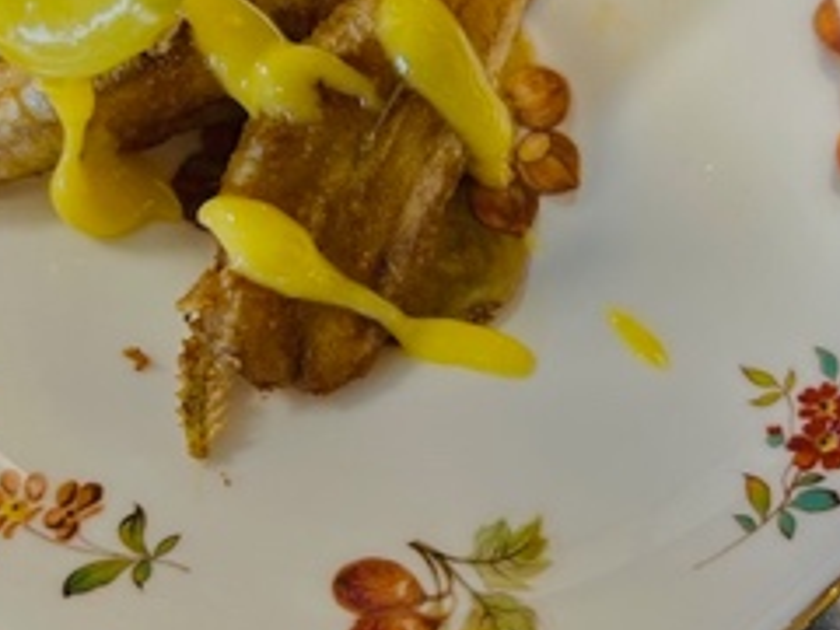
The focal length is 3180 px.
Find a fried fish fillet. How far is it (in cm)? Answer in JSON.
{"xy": [397, 141], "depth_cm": 52.0}
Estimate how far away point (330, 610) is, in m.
0.485
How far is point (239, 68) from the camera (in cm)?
52.0
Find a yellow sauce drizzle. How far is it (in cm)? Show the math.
Pixel: (327, 285)
Edges: (201, 211), (523, 376)
Apparent span = sqrt((523 - 201)^2 + (376 - 211)^2) = 362 px
Actual span: about 5.7 cm
Depth = focal length * actual span / apparent span = 3180 * 5.7 / 362 = 50.1 cm
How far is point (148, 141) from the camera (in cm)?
53.6
